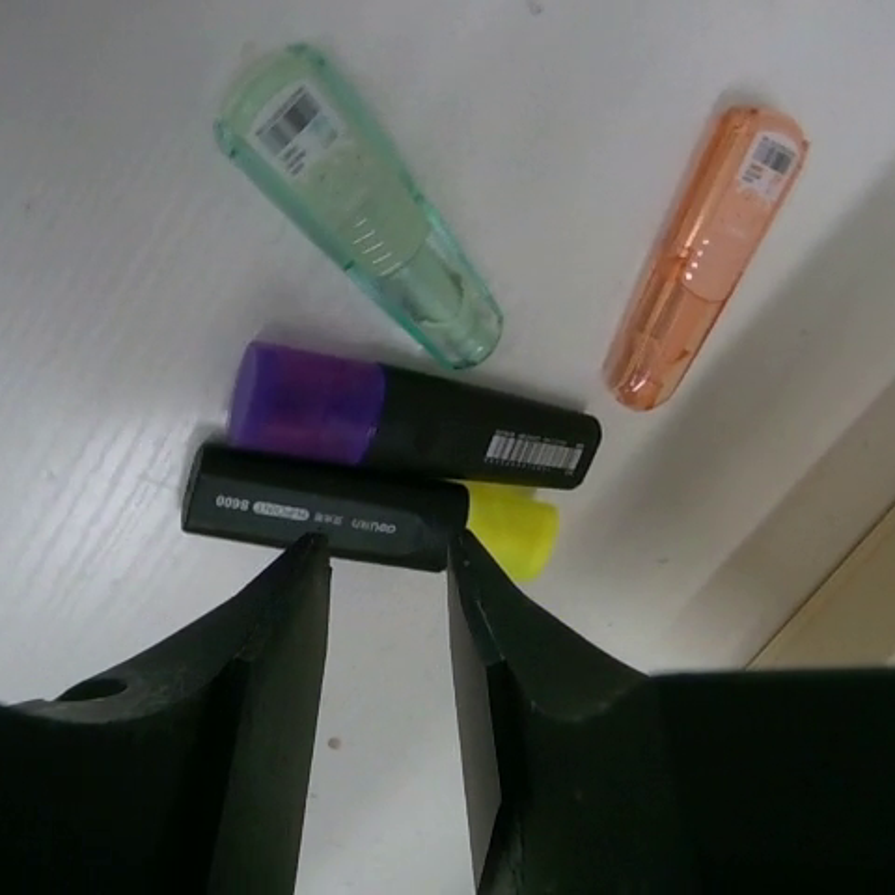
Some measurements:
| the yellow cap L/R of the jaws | right |
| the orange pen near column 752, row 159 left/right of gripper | right |
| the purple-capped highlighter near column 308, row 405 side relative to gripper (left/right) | left |
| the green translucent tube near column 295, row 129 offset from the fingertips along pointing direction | 7 cm |
